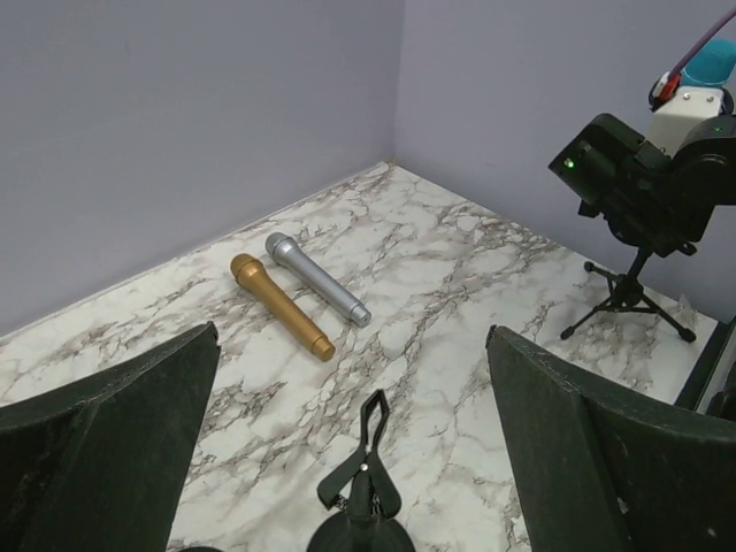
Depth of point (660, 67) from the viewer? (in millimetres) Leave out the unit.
644
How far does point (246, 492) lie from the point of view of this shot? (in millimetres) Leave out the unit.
480
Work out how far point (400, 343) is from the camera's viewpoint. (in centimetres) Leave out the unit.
64
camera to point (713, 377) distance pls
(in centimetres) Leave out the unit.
62
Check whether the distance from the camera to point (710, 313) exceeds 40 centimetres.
Yes.
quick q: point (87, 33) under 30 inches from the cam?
Yes.
